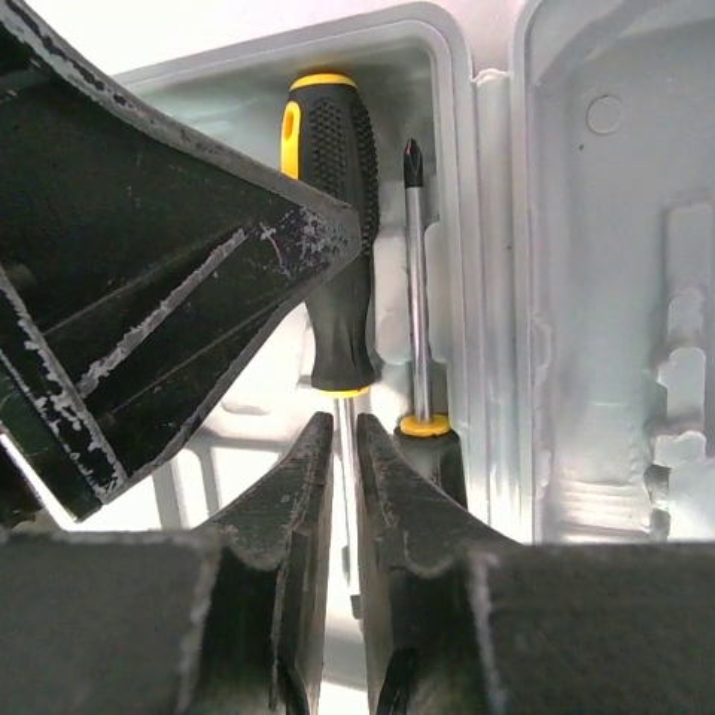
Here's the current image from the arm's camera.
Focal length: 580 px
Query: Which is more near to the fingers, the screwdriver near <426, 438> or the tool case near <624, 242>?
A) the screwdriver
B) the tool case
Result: A
